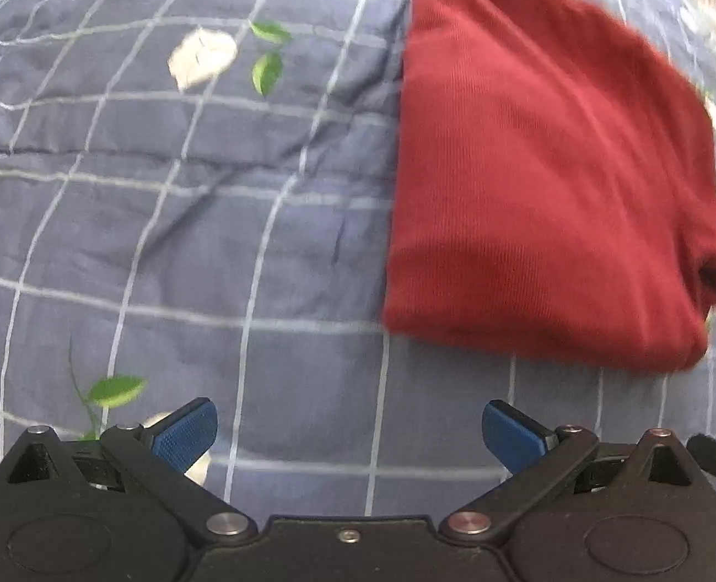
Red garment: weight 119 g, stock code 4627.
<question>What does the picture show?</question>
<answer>It shows a black gripper with blue finger pads above a blue-grey fabric with white grid lines, with a folded red garment on the right.</answer>
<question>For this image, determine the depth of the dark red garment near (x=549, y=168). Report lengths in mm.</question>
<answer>175 mm</answer>
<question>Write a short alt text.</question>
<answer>A robot gripper faces a folded red garment lying on a blue-grey checked fabric with leaves and pale flowers.</answer>
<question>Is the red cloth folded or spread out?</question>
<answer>The red cloth is folded.</answer>
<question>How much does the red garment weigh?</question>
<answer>The red garment weighs 119 g.</answer>
